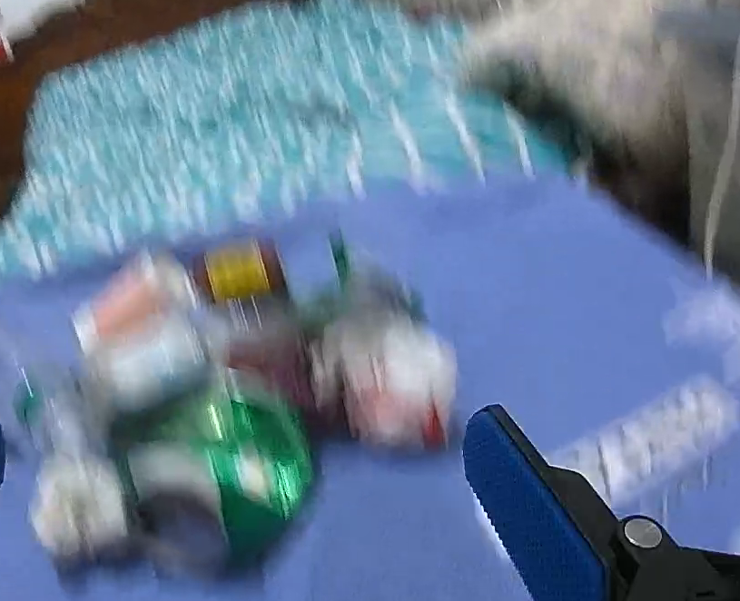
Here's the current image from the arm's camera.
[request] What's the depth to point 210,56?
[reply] About 182.3 centimeters.
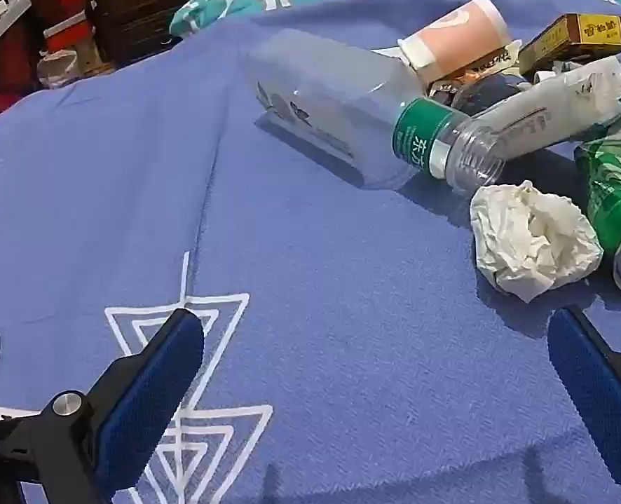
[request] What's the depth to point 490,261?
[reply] About 18.2 centimeters.
